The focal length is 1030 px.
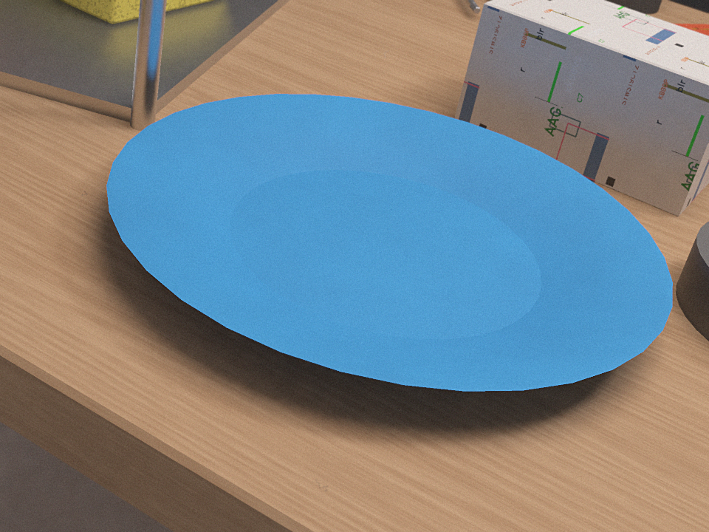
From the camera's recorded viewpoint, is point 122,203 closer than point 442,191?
Yes

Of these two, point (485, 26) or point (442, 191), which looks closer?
point (442, 191)

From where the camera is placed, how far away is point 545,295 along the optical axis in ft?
1.272

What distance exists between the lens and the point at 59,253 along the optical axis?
0.359m

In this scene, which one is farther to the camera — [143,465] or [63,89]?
[63,89]

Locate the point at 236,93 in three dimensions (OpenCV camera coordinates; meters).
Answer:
(-0.058, -0.085, 0.508)

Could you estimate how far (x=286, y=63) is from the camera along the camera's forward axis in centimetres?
55.5

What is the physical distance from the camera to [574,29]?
19.02 inches

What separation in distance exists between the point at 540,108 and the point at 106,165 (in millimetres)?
210

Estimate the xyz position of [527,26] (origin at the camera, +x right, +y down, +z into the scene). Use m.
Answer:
(0.082, -0.113, 0.487)

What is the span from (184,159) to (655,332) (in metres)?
0.191

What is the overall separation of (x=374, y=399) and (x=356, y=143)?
0.168 metres

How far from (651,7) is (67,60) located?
478 millimetres

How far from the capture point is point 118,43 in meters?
0.516

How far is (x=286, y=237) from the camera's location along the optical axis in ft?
1.279

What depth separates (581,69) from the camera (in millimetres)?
481

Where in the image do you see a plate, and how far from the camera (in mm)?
[390, 242], 402 mm

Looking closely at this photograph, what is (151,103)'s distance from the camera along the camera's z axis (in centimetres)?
44.8
